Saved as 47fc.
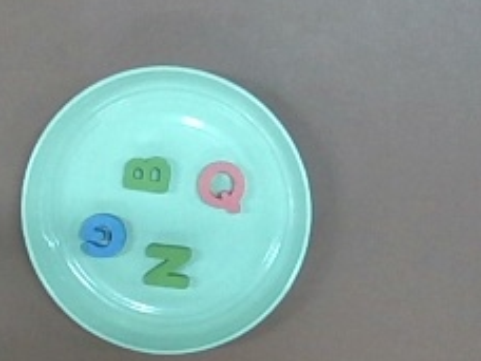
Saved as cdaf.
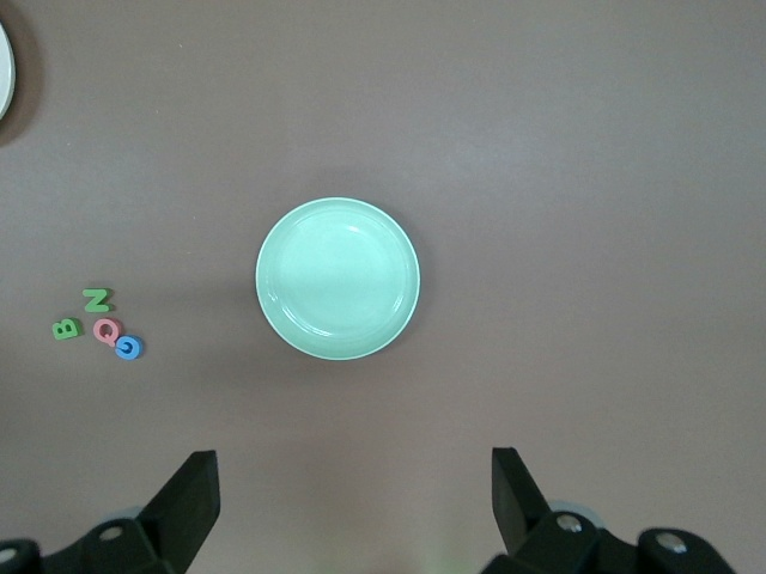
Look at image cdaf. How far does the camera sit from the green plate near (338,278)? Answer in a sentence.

The camera is 0.58 m from the green plate near (338,278).

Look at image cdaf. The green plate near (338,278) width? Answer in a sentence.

It's about 0.20 m across.

